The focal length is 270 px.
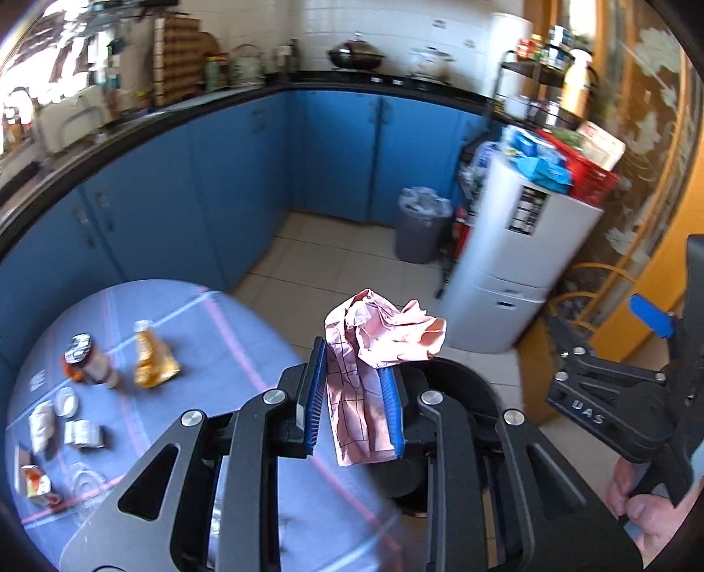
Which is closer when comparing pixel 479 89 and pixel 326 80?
pixel 326 80

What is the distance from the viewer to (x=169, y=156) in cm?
54.8

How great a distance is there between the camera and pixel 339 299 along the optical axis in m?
1.14

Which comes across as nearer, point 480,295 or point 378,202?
point 480,295

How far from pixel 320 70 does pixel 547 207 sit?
1579 millimetres

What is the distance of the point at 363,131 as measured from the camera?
3.701ft

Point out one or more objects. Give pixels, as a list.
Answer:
- dark-lidded jar [88,359]

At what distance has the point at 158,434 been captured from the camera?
192mm

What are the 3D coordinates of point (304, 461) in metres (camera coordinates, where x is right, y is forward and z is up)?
(-0.041, 0.201, -0.157)

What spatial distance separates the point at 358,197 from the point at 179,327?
1245 mm

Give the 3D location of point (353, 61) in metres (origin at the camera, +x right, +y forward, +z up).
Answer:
(0.017, 1.029, 1.117)

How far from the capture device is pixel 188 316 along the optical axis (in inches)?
11.70

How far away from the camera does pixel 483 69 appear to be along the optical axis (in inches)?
43.79

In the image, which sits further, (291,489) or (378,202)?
(378,202)

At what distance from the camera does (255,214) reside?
44.17 inches

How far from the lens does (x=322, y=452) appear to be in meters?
0.21

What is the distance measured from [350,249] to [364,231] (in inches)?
7.31

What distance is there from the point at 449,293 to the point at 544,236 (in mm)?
422
